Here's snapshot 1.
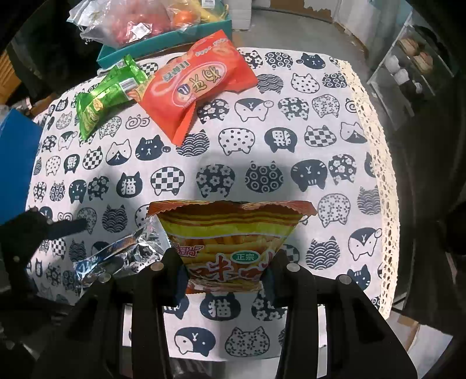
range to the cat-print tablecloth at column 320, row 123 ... 191 mm
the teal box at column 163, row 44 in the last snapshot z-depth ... 302 mm
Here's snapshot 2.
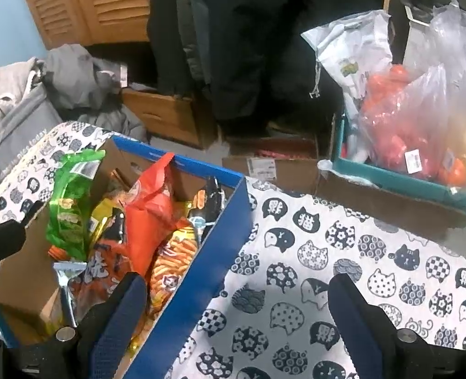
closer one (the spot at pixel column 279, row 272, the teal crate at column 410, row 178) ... the spot at pixel column 279, row 272
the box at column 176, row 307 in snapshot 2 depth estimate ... 238 mm
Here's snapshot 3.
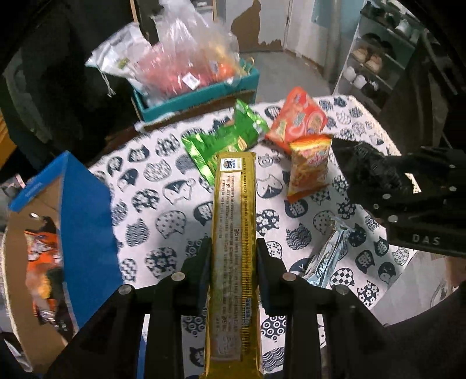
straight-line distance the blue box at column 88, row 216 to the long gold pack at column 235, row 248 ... 182 mm
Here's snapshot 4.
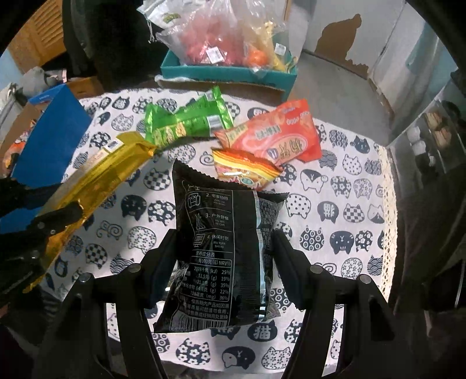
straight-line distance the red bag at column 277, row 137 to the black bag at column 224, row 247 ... 181 mm
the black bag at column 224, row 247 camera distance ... 84 mm
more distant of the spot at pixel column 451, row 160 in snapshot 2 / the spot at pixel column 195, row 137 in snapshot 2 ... the spot at pixel column 195, row 137 in snapshot 2
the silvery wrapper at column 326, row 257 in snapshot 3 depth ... 193 mm
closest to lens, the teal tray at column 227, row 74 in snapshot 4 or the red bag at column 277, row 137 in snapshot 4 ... the red bag
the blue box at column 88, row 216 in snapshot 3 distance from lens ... 161 mm
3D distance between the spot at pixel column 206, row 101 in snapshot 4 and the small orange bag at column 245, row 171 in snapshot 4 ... 124 mm
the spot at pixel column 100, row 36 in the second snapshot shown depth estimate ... 776 mm
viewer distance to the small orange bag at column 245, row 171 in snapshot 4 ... 187 mm
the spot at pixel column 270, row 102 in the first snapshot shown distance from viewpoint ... 206 mm
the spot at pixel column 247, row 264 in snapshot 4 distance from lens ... 82 mm
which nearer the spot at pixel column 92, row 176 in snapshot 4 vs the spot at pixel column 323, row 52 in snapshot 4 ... the spot at pixel column 92, row 176 in snapshot 4
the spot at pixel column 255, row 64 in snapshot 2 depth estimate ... 547 mm
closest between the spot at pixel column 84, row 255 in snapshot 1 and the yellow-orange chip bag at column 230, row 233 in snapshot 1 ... the yellow-orange chip bag at column 230, row 233 in snapshot 1
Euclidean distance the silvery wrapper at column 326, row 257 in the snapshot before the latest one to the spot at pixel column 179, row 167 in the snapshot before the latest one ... 245 mm
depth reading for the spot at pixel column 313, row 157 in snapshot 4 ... 251 mm
